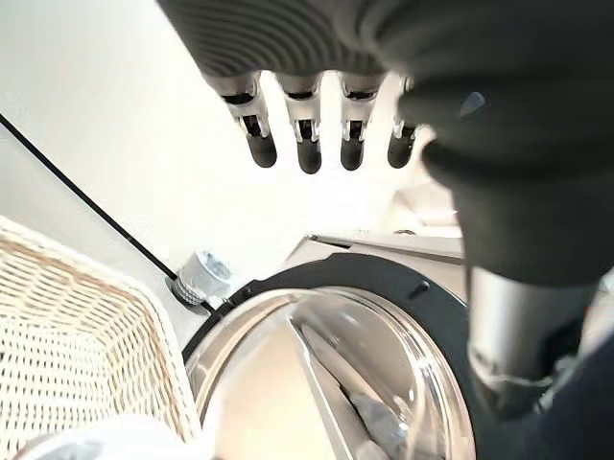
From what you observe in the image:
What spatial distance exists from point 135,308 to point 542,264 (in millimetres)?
403

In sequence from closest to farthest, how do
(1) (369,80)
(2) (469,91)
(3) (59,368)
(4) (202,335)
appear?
1. (2) (469,91)
2. (1) (369,80)
3. (3) (59,368)
4. (4) (202,335)

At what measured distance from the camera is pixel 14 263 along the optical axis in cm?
27.5

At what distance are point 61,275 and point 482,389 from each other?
1.223 ft

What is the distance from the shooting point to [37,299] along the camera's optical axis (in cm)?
29.9

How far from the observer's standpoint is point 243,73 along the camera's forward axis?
8.7 centimetres

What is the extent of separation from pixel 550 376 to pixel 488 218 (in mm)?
57

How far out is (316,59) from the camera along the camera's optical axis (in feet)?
0.250

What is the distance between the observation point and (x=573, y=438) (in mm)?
109

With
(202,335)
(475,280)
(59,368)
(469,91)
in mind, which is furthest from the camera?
(202,335)

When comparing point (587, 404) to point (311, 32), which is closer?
point (311, 32)

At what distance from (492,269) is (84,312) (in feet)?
1.309

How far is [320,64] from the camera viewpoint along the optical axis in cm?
7.8

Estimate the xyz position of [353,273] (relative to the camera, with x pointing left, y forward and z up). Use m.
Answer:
(-0.054, 0.405, -0.036)

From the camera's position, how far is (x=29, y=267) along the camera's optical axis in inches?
11.23

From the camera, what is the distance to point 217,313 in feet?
1.625

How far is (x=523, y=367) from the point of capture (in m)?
0.087

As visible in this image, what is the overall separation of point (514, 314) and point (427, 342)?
0.780 feet

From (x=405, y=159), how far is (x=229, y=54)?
12.9 cm

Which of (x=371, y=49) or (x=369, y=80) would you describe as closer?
(x=371, y=49)

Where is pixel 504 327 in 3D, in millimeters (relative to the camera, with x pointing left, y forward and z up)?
(-52, 82, -22)

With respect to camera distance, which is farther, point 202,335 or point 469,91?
point 202,335

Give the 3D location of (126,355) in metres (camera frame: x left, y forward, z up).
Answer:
(0.206, 0.331, -0.119)
